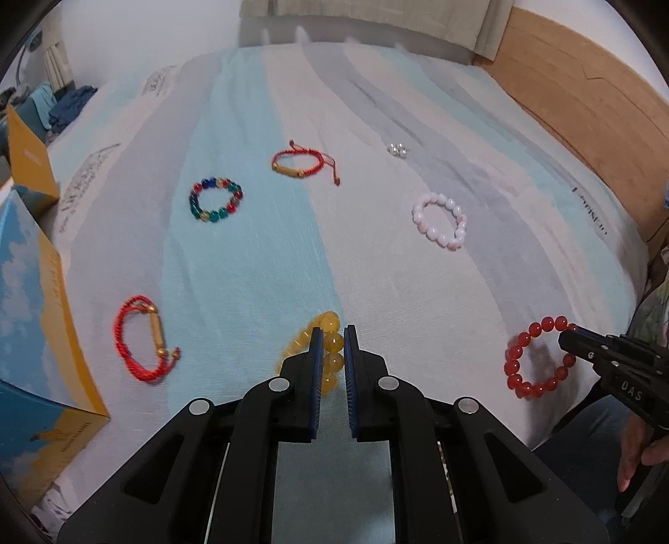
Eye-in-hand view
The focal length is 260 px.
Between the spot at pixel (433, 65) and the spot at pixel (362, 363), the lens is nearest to the spot at pixel (362, 363).
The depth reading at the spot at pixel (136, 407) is 12.8cm.
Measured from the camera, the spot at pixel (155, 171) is 26.8cm away.
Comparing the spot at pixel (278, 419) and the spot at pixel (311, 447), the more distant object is the spot at pixel (311, 447).
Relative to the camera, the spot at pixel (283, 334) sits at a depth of 17.8cm.
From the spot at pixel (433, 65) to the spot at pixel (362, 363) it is 123.0cm.
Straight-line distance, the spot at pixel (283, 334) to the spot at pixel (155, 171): 29.1cm.
